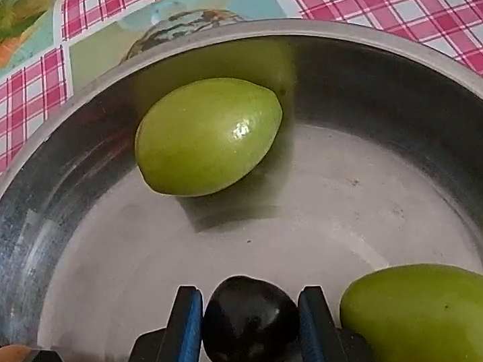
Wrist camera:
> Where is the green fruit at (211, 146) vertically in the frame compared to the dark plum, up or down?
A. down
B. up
B. up
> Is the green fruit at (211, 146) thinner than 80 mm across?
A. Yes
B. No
A. Yes
